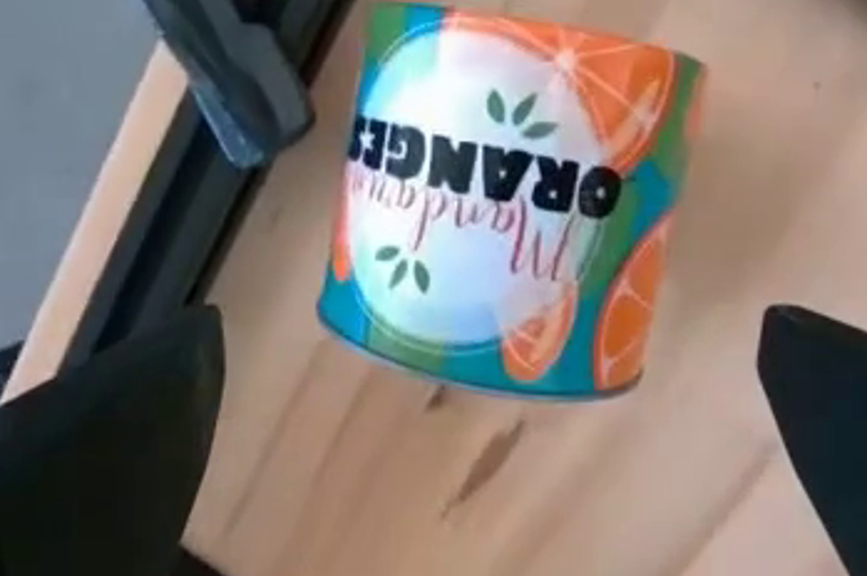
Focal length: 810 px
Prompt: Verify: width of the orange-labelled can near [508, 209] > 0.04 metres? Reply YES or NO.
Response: YES

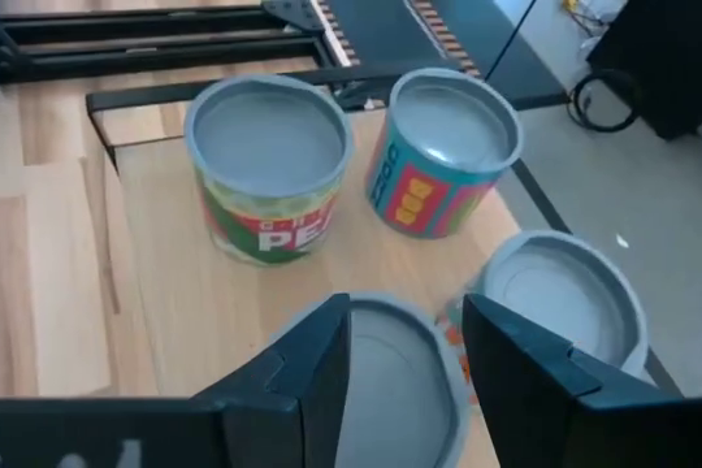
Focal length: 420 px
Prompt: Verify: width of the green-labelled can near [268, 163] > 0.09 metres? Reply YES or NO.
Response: NO

